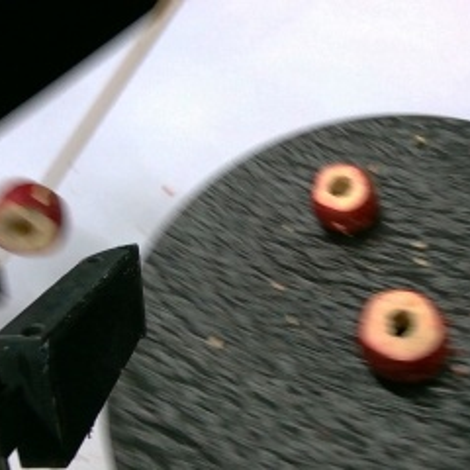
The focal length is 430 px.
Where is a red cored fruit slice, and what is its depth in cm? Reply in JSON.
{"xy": [402, 333], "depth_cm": 14.8}
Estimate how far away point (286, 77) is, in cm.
31.2
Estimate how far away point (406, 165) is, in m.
0.202
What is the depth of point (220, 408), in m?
0.164
